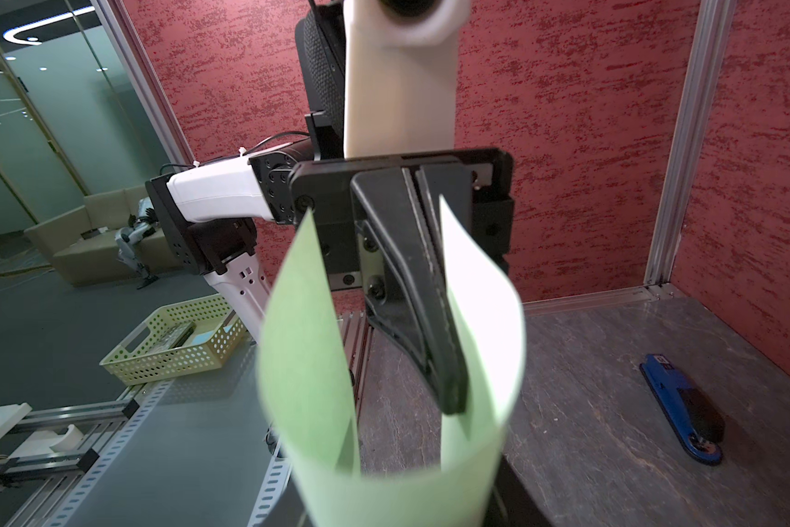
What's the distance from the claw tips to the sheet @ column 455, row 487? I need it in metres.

About 0.044 metres.

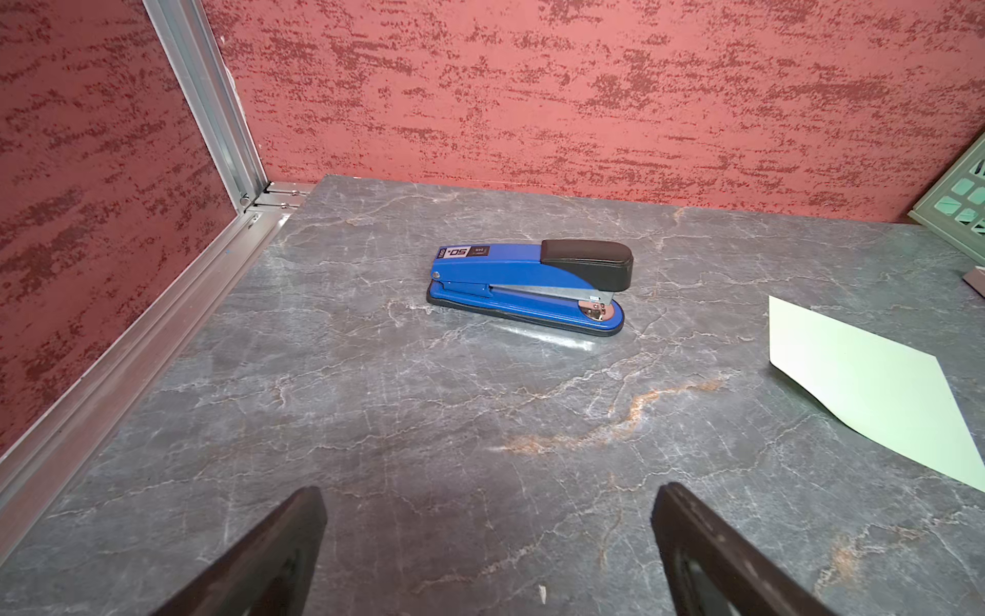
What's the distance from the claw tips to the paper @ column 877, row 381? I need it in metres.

About 0.330 metres.

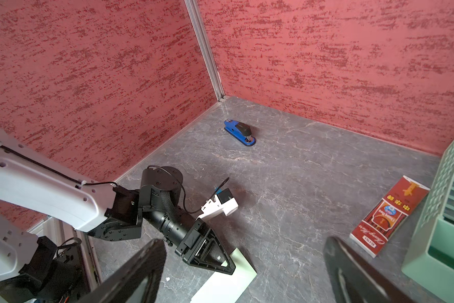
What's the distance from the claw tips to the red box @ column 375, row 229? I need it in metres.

About 0.363 metres.

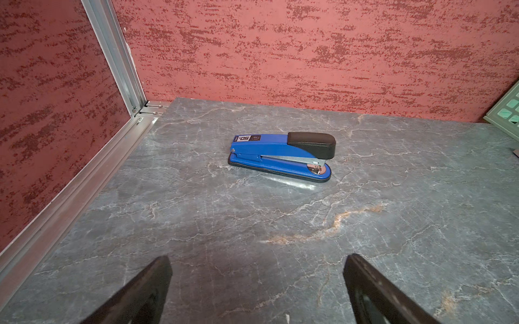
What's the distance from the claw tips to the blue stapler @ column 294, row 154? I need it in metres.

About 0.173 metres.

